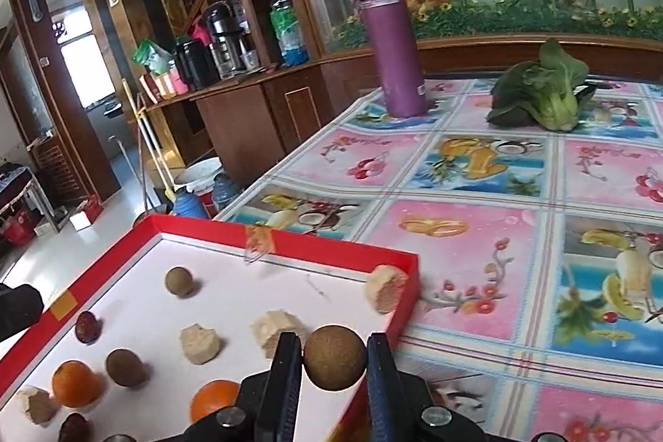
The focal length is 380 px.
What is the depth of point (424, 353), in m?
0.20
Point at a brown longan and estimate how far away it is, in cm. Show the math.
Location: (335, 357)
Edge pixels: (334, 325), (334, 392)
Span in pixels = 392 - 325 = 67 px
Physical span ~ 2.1 cm
Depth = focal length * physical span / span in pixels = 380 * 2.1 / 67 = 11.9 cm
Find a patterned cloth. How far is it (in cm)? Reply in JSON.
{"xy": [616, 210], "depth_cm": 23.8}
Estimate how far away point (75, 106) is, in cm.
280.3
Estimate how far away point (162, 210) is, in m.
2.20
